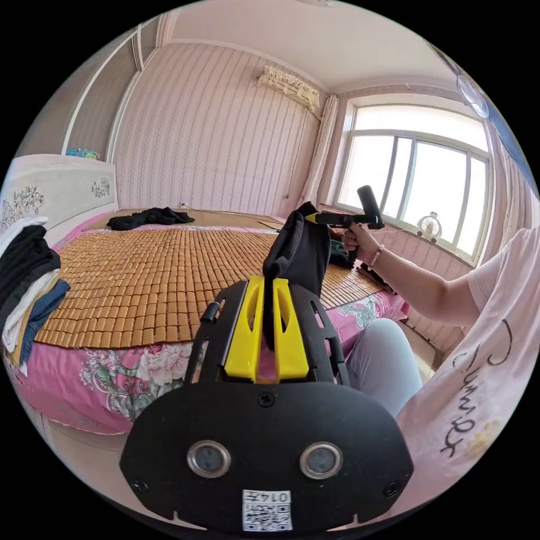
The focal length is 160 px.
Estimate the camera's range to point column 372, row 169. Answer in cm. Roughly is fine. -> Point column 372, row 169 sits about 177 cm away.
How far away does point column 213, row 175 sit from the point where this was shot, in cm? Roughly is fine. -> 181 cm from the camera.
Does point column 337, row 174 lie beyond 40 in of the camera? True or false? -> True
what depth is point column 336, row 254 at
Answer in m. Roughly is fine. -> About 0.88 m from the camera.
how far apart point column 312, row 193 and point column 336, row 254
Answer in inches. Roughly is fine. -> 76 in or so.
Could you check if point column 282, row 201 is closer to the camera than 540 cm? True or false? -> True
